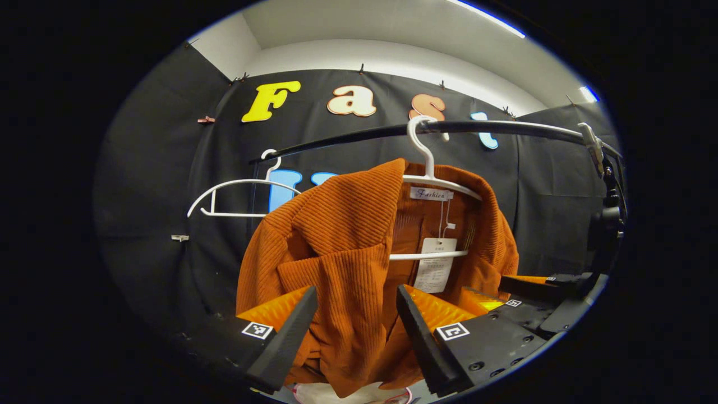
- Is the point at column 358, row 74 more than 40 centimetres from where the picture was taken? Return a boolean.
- True
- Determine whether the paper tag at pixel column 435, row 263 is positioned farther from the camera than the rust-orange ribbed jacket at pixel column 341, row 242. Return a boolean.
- True
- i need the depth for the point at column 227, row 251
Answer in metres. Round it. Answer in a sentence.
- Looking through the camera, the point at column 227, row 251 is about 0.69 metres away.
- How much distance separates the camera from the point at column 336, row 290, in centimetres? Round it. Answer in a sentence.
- The z-distance from the camera to the point at column 336, row 290 is 15 centimetres.
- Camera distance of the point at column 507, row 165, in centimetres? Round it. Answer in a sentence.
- Relative to the camera, the point at column 507, row 165 sits at a depth of 74 centimetres.
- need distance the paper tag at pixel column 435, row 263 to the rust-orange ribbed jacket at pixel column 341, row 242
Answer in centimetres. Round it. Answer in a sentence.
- As the crow flies, the paper tag at pixel column 435, row 263 to the rust-orange ribbed jacket at pixel column 341, row 242 is 13 centimetres.
